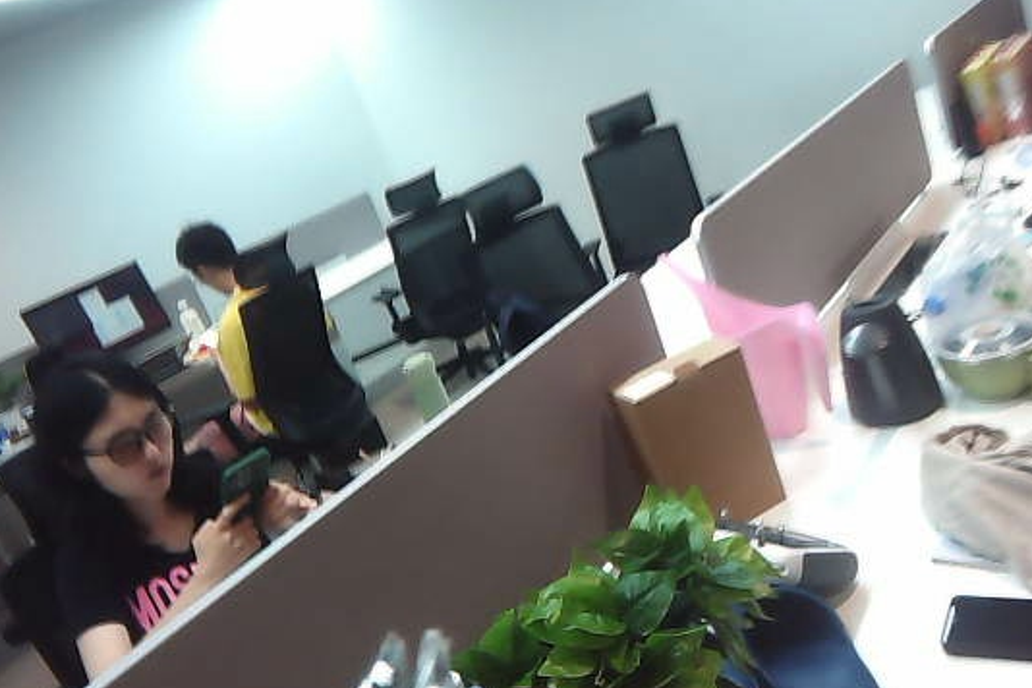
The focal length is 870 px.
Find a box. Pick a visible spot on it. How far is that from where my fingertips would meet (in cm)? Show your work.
Where the fingertips would meet: pixel (415, 684), depth ≈ 9.5 cm
Box: pixel (688, 412), depth ≈ 115.9 cm
Ahead = object depth - fingertip depth = 115.9 - 9.5 = 106.4 cm
Right of the fingertips ≈ 25.7 cm
Down from the fingertips ≈ 6.8 cm
Straight-line distance = sqrt(ahead^2 + right^2 + down^2) = sqrt(106.4^2 + 25.7^2 + 6.8^2) = 109.7 cm
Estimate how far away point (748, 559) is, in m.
0.780
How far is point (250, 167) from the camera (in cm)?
527.5
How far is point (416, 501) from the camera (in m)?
0.948
